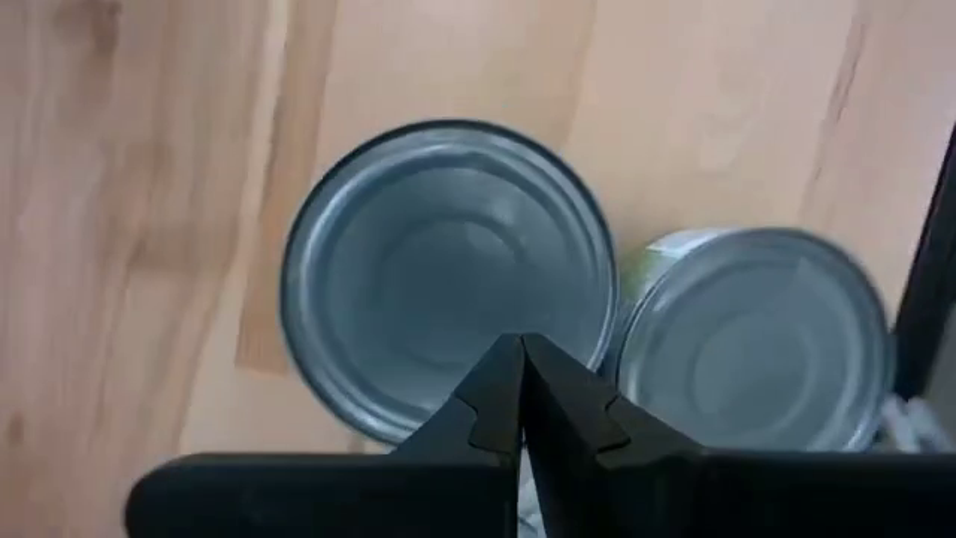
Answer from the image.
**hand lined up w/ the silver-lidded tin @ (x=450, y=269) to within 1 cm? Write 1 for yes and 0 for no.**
0

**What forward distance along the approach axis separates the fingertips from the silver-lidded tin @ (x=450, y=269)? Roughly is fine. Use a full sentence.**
Counting only the direction the gripper points, the silver-lidded tin @ (x=450, y=269) is ahead of the jaw tips by 2 cm.

